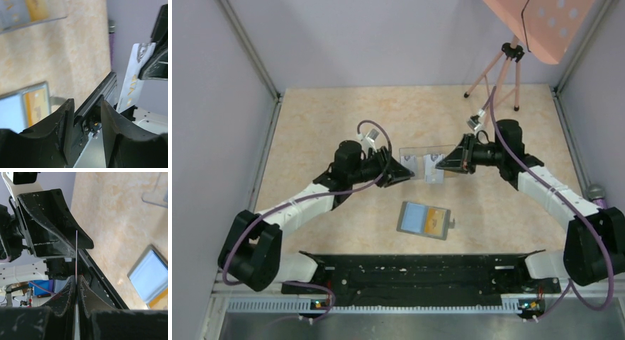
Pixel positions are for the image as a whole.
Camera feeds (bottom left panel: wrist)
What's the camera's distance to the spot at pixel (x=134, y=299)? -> Approximately 37 centimetres
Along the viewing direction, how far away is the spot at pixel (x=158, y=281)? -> Approximately 29 centimetres
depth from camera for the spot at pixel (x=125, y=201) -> Approximately 38 centimetres
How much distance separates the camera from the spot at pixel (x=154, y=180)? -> Approximately 30 centimetres
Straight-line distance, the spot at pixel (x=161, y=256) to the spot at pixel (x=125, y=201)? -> Approximately 17 centimetres
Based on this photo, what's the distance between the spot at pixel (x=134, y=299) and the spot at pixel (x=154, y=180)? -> Approximately 27 centimetres
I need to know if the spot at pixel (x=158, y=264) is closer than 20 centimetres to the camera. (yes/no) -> No
